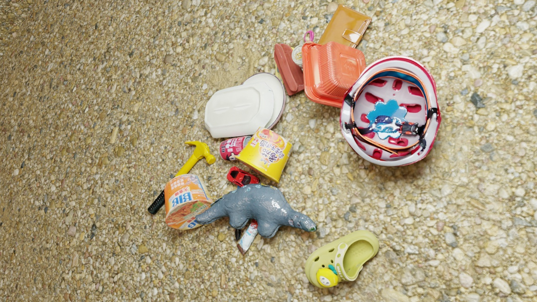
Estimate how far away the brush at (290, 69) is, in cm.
107.5
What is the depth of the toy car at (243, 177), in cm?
111.4
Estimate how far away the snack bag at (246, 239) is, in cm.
106.7
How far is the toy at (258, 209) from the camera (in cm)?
102.7
